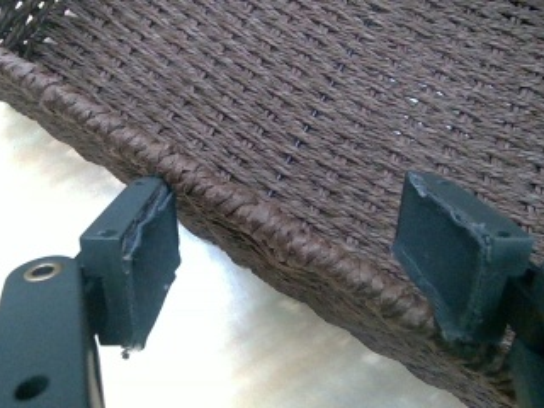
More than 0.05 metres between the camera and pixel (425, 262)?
yes
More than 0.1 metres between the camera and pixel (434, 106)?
yes
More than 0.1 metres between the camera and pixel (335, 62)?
yes
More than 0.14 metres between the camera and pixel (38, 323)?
no
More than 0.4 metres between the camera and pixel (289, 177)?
no
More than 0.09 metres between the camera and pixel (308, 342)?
yes
